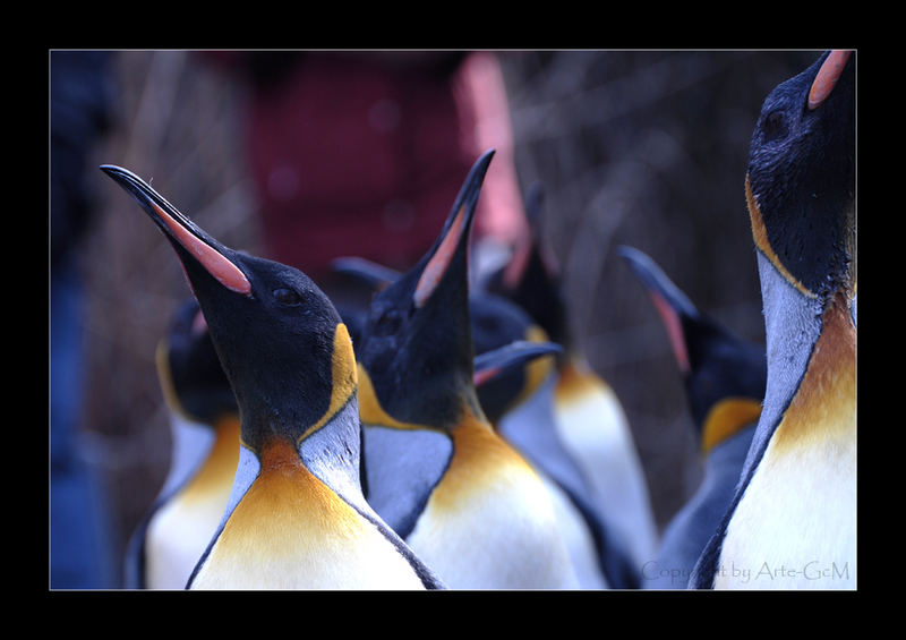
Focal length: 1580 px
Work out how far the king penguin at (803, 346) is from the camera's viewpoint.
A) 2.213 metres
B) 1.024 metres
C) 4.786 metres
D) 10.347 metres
B
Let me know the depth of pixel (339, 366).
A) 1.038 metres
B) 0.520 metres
A
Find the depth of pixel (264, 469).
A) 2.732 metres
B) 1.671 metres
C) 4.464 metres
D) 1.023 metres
D
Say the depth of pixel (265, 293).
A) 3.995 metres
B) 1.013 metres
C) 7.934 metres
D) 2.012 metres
B
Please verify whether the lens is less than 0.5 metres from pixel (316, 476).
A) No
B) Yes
A
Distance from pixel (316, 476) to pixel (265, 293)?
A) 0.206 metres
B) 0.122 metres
B
